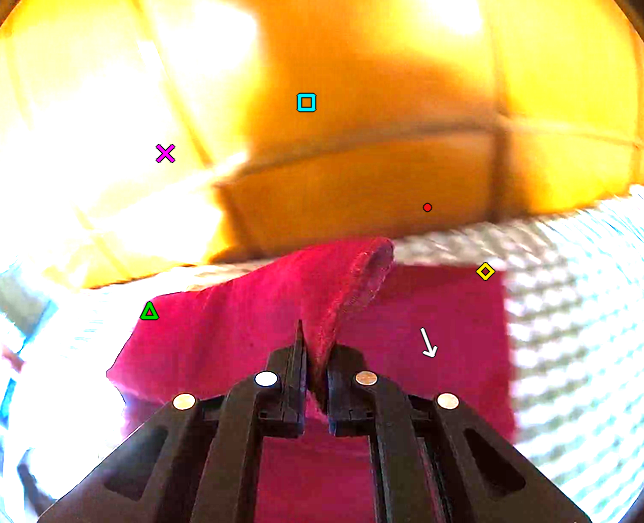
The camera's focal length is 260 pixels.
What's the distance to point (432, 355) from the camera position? ~20.3 cm.
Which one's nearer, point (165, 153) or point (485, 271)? Point (485, 271).
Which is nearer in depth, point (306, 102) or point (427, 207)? Point (306, 102).
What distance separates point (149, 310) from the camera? ~33.5 cm.
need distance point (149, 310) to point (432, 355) ~38.2 cm.
